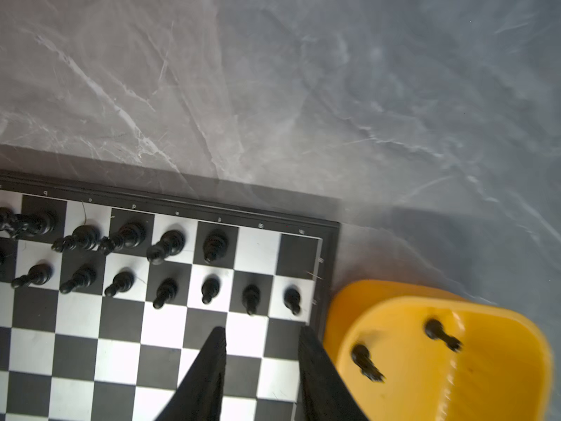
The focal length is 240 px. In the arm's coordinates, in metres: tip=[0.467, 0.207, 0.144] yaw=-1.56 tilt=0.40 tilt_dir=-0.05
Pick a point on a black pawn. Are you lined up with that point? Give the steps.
Black pawn: at (39, 274)
Where the gripper would land: (255, 257)
Offset right in the image ~ -0.173 m
Offset up in the image ~ -0.007 m
Image right, in the arm's axes = (cos(yaw), sin(yaw)) = (cos(-1.56), sin(-1.56)) = (0.011, -1.000)
Image up, in the arm's axes = (-sin(yaw), cos(yaw)) = (1.000, 0.011)
Move = offset right * image right + offset up * image up = -0.173 * (0.011, -1.000) + (-0.007) * (1.000, 0.011) = (-0.009, 0.173) m
Goal = tip + move = (0.467, 0.207) + (-0.009, 0.173) = (0.458, 0.380) m
Distance to move = sqrt((-0.009)**2 + 0.173**2) = 0.173 m
Lined up (within 0.02 m)? 0.173 >= 0.02, so no
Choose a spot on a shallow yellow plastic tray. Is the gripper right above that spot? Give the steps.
Shallow yellow plastic tray: at (485, 382)
Where the gripper would land: (255, 257)
Offset right in the image ~ 0.205 m
Offset up in the image ~ -0.107 m
Image right, in the arm's axes = (cos(yaw), sin(yaw)) = (cos(-1.56), sin(-1.56)) = (0.011, -1.000)
Image up, in the arm's axes = (-sin(yaw), cos(yaw)) = (1.000, 0.011)
Move = offset right * image right + offset up * image up = 0.205 * (0.011, -1.000) + (-0.107) * (1.000, 0.011) = (-0.105, -0.206) m
Goal = tip + move = (0.467, 0.207) + (-0.105, -0.206) = (0.362, 0.001) m
Distance to move = sqrt((-0.105)**2 + (-0.206)**2) = 0.231 m
Lined up (within 0.02 m)? 0.231 >= 0.02, so no
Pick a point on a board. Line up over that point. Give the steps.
Board: at (83, 355)
Where the gripper would land: (255, 257)
Offset right in the image ~ -0.148 m
Offset up in the image ~ -0.077 m
Image right, in the arm's axes = (cos(yaw), sin(yaw)) = (cos(-1.56), sin(-1.56)) = (0.011, -1.000)
Image up, in the arm's axes = (-sin(yaw), cos(yaw)) = (1.000, 0.011)
Move = offset right * image right + offset up * image up = -0.148 * (0.011, -1.000) + (-0.077) * (1.000, 0.011) = (-0.079, 0.147) m
Goal = tip + move = (0.467, 0.207) + (-0.079, 0.147) = (0.388, 0.354) m
Distance to move = sqrt((-0.079)**2 + 0.147**2) = 0.167 m
Lined up to begin with (within 0.02 m)? 0.167 >= 0.02, so no
